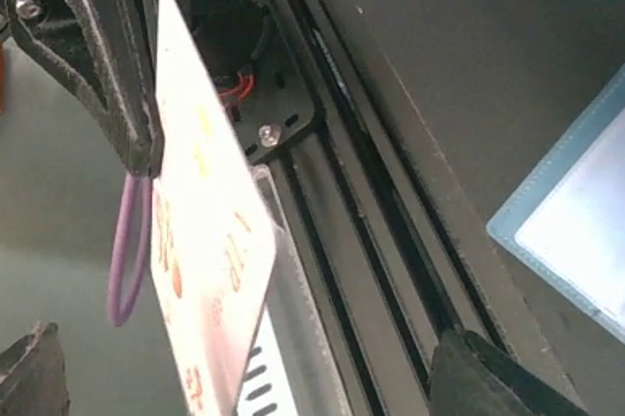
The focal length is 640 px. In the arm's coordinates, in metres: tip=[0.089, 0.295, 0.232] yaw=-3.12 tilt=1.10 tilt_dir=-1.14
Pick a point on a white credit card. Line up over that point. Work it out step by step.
White credit card: at (214, 246)
Going straight down, the gripper lands at: (249, 363)
Gap right in the picture ~ 0.000 m
Gap up in the picture ~ 0.016 m
Picture right, in the arm's axes = (cos(yaw), sin(yaw)) = (cos(-3.12), sin(-3.12)) = (-1.000, -0.022)
Picture up, in the arm's axes = (-sin(yaw), cos(yaw)) = (0.022, -1.000)
Move = gap right * picture right + gap up * picture up = 0.000 * (-1.000, -0.022) + 0.016 * (0.022, -1.000) = (0.000, -0.016) m
Goal = tip + move = (0.089, 0.295) + (0.000, -0.016) = (0.089, 0.279) m
Distance to move = sqrt(0.000**2 + (-0.016)**2) = 0.016 m
Lined up before moving (within 0.02 m)? 0.016 < 0.02, so yes
